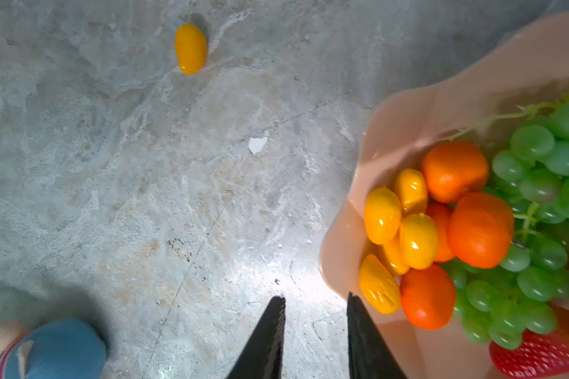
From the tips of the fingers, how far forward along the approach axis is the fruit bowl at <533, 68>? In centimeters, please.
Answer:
roughly 8.8cm
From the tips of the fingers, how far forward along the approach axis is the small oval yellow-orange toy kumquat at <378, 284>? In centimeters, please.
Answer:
roughly 5.2cm
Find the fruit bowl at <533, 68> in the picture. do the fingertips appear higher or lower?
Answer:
lower
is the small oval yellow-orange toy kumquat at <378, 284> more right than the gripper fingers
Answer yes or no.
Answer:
yes
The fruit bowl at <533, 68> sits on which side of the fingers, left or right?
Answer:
right
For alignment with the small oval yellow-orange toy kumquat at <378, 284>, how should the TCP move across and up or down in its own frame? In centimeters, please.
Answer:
right 4.6cm and down 4.8cm
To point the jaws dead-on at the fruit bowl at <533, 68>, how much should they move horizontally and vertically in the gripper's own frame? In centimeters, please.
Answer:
right 12.9cm and up 7.7cm
